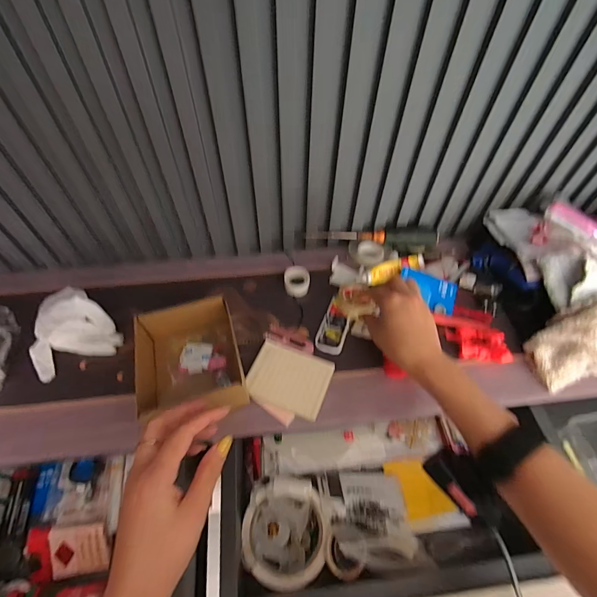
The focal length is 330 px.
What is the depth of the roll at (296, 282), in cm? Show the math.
Edges: (296, 265), (296, 298)
Real size across the view: about 5.0 cm
Apparent size = 298 - 265 = 33 px
Distance from the camera = focal length * real size / apparent size = 330 * 5.0 / 33 = 50.0 cm
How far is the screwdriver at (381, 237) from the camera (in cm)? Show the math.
Edges: (304, 235), (439, 240)
Real size across the view: about 22.0 cm
Apparent size = sqrt((439 - 304)^2 + (240 - 235)^2) = 135 px
Distance from the camera = focal length * real size / apparent size = 330 * 22.0 / 135 = 53.8 cm
